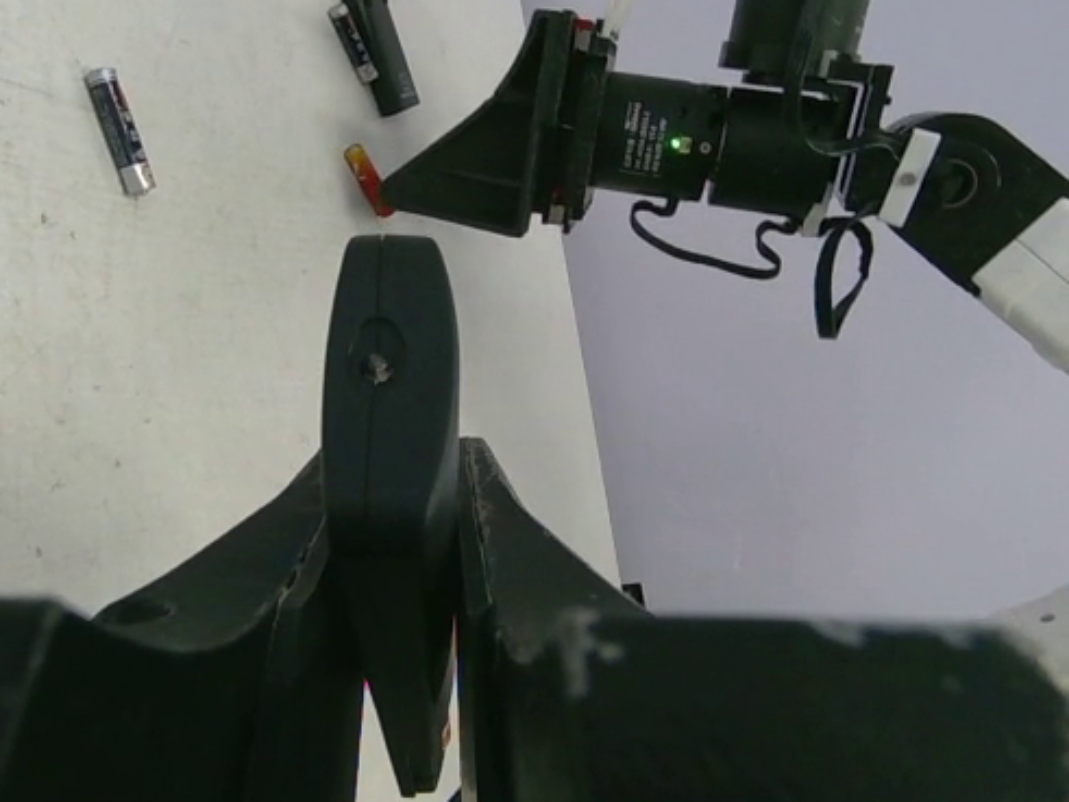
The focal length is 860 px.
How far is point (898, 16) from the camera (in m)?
0.721
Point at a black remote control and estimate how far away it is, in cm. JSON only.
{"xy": [386, 86], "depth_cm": 48.9}
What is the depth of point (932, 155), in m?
0.347
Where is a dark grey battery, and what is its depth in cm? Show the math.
Pixel: (109, 101)
Endpoints: (97, 68), (143, 195)
Size in the image = √((143 − 97)² + (195 − 68)²) = 135 px
Real size ≈ 4.4 cm
Depth = focal length × real size / size in the image = 860 × 4.4 / 135 = 28.0 cm
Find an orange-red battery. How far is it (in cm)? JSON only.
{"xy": [355, 155], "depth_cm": 45.0}
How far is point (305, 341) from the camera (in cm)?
38.5
